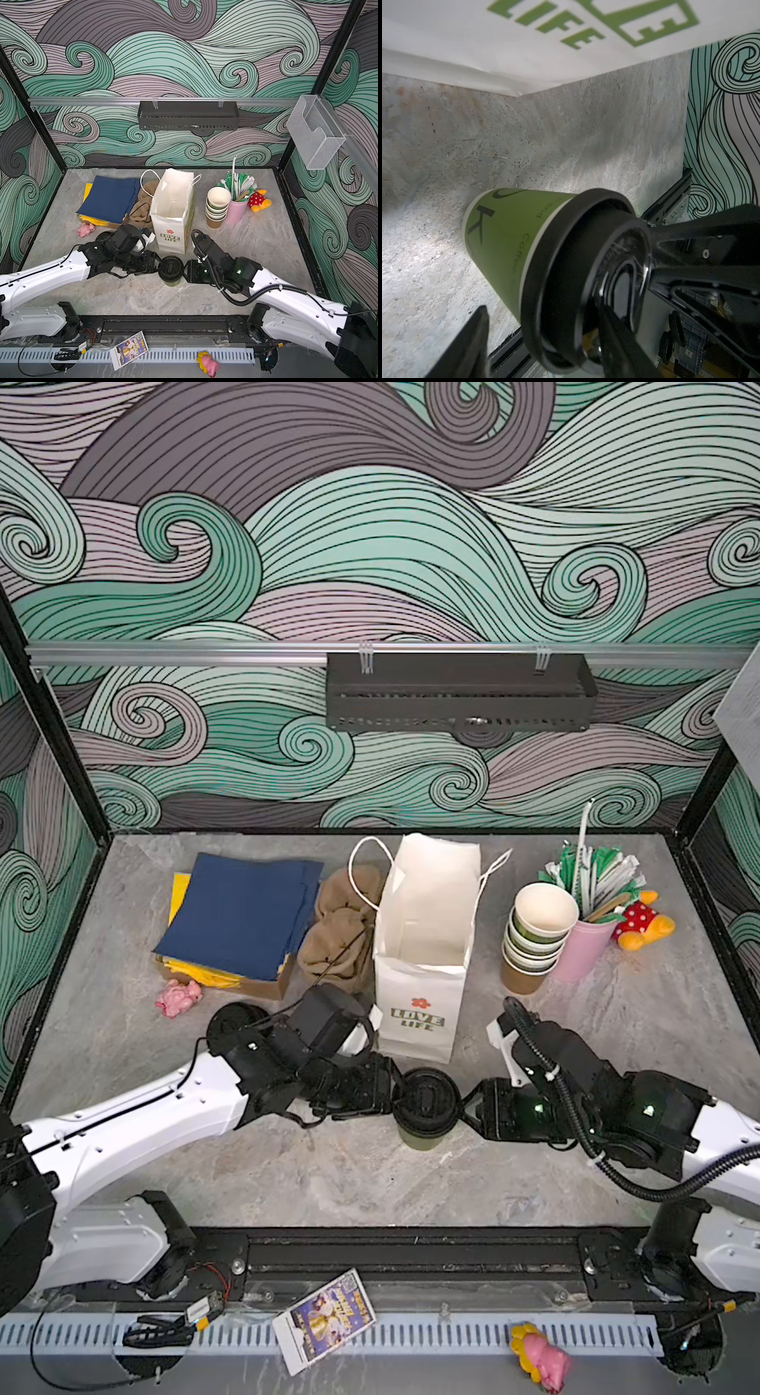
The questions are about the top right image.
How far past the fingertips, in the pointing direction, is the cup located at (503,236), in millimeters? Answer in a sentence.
The axial distance from the jaws to the cup located at (503,236) is 30 millimeters.
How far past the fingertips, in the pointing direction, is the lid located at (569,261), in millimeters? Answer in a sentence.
The axial distance from the jaws to the lid located at (569,261) is 5 millimeters.
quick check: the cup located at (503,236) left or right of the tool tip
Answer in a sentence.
The side of the gripper that the cup located at (503,236) is on is the left.
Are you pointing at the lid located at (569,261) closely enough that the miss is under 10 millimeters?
no
